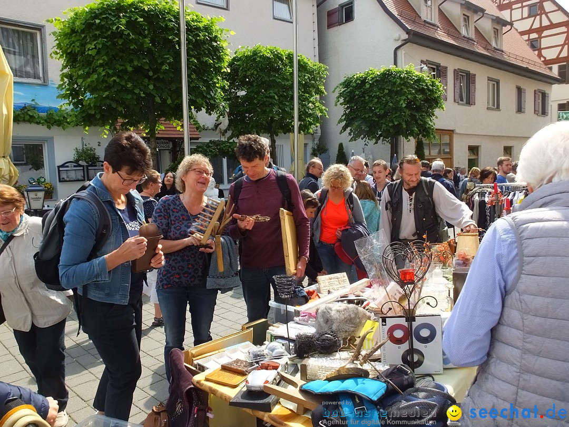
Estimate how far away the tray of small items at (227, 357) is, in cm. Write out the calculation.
Edge pixels: (193, 362), (254, 346)
Real size parallel to the image plane ≈ 36.6 cm
Size in the image = √((254 - 193)² + (362 - 346)²) = 63 px
Focal length ≈ 420 px
Distance from the camera = focal length · real size / size in the image = 420 · 36.6 / 63 = 244.0 cm
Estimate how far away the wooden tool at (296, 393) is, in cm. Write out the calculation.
Edge pixels: (278, 373), (321, 402)
Real size parallel to the image plane ≈ 23.2 cm
Size in the image = √((321 - 278)² + (402 - 373)²) = 52 px
Distance from the camera = focal length · real size / size in the image = 420 · 23.2 / 52 = 187.4 cm
